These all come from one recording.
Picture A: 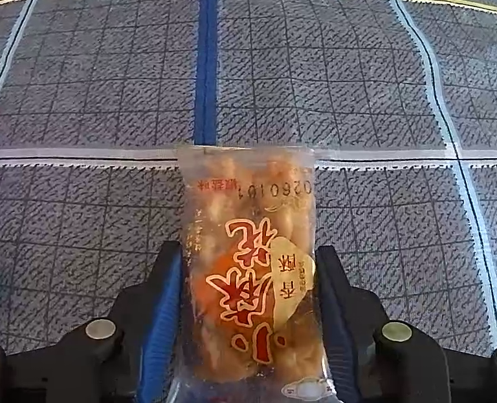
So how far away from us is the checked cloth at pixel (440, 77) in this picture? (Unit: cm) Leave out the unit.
16.7

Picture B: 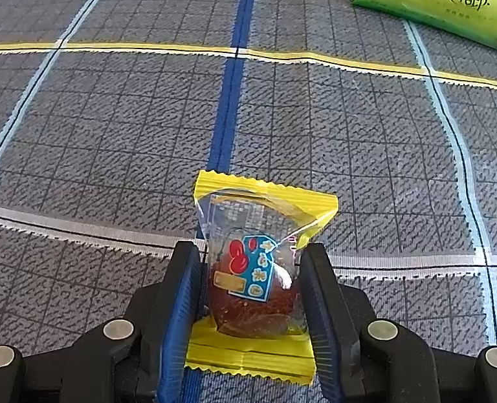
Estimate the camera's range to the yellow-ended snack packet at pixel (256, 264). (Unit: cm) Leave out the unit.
10.1

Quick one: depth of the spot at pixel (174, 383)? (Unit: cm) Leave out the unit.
7.8

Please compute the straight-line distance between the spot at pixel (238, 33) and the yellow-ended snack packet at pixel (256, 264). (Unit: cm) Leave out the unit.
14.8

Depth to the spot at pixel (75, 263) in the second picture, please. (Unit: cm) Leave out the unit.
13.0

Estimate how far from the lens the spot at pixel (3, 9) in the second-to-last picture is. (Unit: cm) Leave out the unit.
18.0

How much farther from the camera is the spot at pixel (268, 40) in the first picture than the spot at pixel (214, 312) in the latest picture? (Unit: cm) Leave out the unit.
6.7

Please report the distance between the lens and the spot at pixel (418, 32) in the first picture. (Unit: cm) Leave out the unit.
17.9

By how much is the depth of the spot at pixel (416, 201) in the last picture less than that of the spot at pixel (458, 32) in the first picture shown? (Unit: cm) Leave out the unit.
3.7

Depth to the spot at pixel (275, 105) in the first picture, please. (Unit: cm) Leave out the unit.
15.6

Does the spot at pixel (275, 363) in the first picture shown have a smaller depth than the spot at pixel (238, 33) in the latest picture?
yes

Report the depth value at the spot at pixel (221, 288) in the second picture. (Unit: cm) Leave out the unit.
10.2

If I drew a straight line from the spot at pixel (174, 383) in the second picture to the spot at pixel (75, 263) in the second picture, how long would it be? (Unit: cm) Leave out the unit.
7.1

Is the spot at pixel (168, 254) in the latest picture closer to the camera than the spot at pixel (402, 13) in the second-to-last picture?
yes

